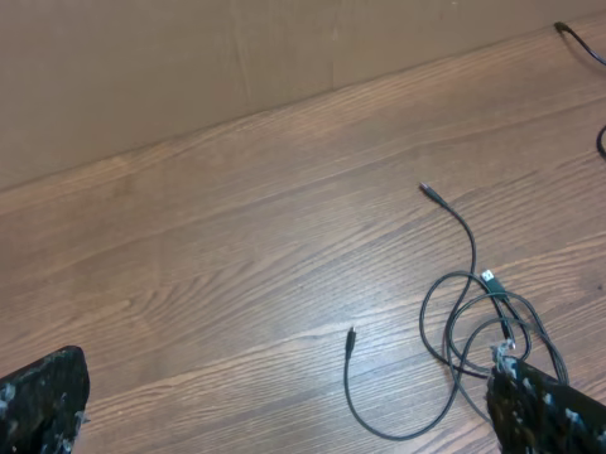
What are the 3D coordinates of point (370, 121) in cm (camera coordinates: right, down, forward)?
(11.2, -17.5, 68.4)

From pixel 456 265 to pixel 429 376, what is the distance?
156 mm

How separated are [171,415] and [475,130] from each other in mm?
614

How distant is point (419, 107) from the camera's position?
27.17 inches

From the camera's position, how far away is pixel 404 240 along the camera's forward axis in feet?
1.95

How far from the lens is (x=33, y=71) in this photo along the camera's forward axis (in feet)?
1.68

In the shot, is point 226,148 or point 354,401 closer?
point 354,401

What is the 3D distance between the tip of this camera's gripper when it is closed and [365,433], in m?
0.46

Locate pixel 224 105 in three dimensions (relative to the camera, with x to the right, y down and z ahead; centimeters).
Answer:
(-12.9, -19.9, 66.7)

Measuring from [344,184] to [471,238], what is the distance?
20.2 cm

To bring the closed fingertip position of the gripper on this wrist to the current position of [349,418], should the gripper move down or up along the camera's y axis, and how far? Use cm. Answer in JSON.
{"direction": "down", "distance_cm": 20.2}

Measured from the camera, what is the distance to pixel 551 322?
0.54 metres

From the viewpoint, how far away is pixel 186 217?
629 mm

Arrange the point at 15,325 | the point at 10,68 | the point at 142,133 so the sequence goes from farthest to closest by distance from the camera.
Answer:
1. the point at 142,133
2. the point at 15,325
3. the point at 10,68

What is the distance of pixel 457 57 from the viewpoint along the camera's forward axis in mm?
731

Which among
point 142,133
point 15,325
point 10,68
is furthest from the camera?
point 142,133

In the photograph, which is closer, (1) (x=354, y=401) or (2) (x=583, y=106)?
(1) (x=354, y=401)

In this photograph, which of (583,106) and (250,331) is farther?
(583,106)

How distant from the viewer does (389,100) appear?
700 mm

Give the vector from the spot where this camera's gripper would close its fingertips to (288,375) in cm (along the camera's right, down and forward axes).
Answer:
(-1.6, 15.8, 43.3)

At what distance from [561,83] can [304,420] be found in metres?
0.67

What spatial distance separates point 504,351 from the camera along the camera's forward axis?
1.719 feet

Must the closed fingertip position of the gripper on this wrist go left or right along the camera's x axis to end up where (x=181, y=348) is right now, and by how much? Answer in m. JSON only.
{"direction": "left", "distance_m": 0.161}

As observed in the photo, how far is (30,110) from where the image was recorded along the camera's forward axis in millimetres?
560

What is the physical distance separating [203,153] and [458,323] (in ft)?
1.53

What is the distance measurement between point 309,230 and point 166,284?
22.3 centimetres

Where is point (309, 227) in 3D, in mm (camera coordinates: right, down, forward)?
(10, 1, 612)
